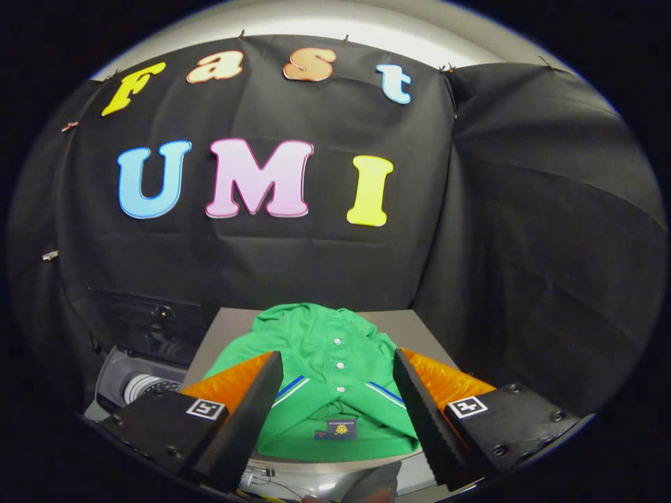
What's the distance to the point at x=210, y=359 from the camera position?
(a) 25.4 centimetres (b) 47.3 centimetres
a
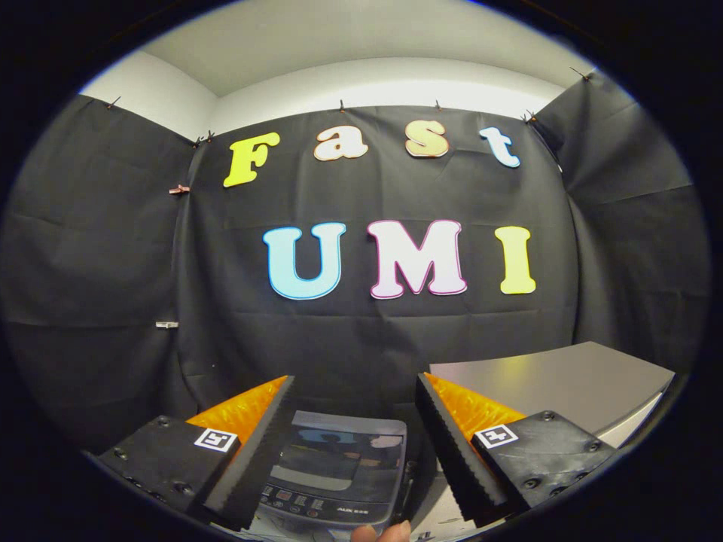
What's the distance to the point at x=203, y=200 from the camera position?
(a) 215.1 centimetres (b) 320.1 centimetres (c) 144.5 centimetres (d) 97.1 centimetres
d
